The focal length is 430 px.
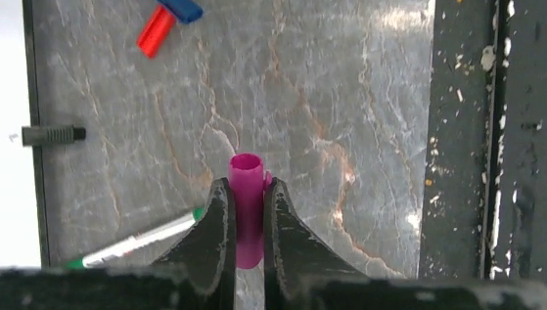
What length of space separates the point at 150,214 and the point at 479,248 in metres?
0.209

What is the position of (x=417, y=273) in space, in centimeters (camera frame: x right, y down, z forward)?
(8.5, 7.0, 25.8)

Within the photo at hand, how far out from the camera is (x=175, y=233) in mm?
282

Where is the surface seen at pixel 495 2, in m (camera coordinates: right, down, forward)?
(0.124, -0.086, 0.237)

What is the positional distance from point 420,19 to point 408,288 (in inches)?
9.31

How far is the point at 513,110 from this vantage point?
9.33 inches

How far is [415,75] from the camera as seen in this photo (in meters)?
0.246

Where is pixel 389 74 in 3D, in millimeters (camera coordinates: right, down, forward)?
(68, -47, 249)

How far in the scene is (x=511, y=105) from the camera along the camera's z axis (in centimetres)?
23.7

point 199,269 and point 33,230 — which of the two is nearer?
point 199,269

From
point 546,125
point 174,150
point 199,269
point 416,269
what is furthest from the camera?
point 174,150

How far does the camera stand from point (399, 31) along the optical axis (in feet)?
0.806

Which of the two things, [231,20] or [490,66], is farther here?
[231,20]

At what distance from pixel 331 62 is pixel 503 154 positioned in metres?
0.110

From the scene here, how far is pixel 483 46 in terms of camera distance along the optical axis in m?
0.240

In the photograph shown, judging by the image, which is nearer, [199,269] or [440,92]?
[199,269]

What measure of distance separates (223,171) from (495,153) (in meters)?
0.162

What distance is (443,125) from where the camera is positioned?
0.811 ft

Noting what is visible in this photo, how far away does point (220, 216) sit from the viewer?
107mm

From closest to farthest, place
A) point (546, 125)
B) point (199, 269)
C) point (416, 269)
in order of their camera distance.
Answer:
point (199, 269) → point (546, 125) → point (416, 269)

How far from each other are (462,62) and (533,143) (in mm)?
59

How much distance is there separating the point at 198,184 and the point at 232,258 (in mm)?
203

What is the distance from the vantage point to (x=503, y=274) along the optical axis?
246 mm
